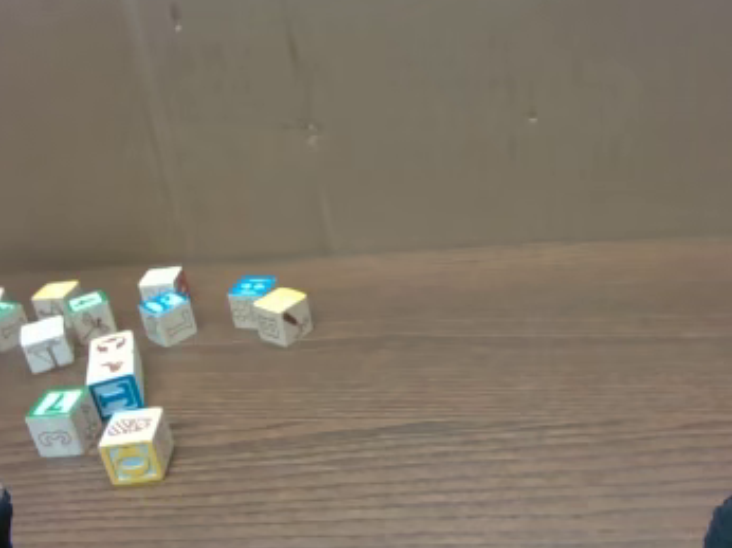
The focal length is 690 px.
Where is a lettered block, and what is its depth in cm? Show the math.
Position in the image: (115, 377)
Edges: (86, 382), (139, 367)
Size in pixels = sqrt((139 - 86)^2 + (382 - 367)^2) = 55 px
Real size: about 3.4 cm
Distance = focal length * real size / size in pixels = 690 * 3.4 / 55 = 42.7 cm
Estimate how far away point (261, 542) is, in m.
0.339
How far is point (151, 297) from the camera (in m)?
0.568
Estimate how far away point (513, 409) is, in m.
0.408
